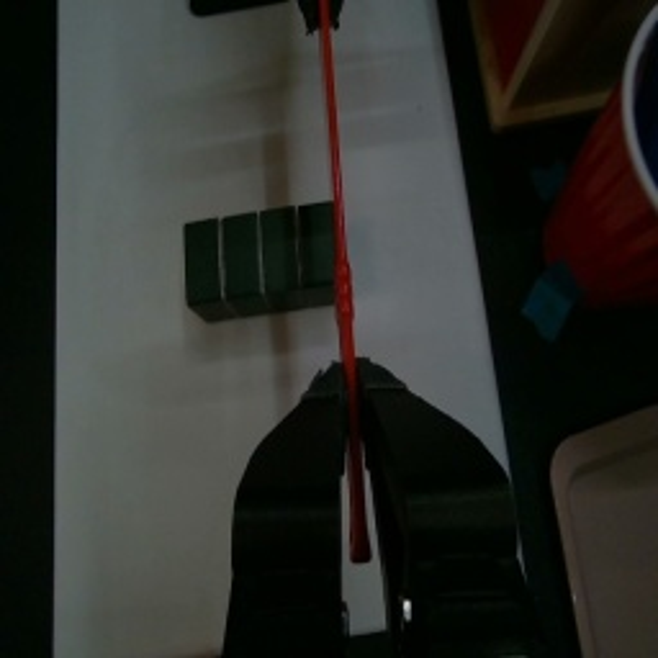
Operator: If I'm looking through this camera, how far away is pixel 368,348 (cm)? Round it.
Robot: 24 centimetres
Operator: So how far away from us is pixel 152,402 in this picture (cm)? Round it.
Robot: 24 centimetres
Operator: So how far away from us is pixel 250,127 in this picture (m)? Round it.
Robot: 0.26 metres
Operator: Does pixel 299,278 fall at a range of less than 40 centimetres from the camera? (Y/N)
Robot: Y
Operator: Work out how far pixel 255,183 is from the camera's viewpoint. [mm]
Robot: 255 millimetres
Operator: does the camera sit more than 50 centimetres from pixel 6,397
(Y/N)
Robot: N
